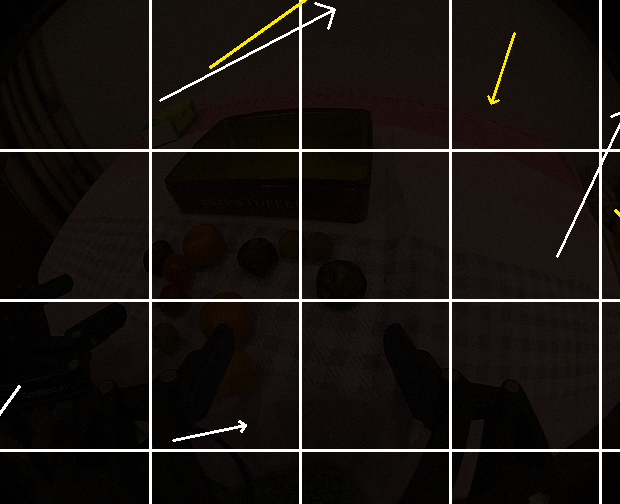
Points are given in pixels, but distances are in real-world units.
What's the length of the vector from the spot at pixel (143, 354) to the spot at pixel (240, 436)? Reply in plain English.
From the spot at pixel (143, 354) to the spot at pixel (240, 436) it is 12 cm.
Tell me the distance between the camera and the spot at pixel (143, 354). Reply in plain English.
The distance from the camera to the spot at pixel (143, 354) is 18 cm.
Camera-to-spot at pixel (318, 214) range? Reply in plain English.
The distance from the camera to the spot at pixel (318, 214) is 23 cm.
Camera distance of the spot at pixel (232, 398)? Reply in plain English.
In this image, the depth of the spot at pixel (232, 398) is roughly 15 cm.
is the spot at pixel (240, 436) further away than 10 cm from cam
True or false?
true
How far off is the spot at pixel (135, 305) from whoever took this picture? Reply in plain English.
From where the picture was taken, the spot at pixel (135, 305) is about 21 cm away.
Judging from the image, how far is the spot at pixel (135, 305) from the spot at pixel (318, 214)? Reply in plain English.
The distance of the spot at pixel (135, 305) from the spot at pixel (318, 214) is about 22 cm.
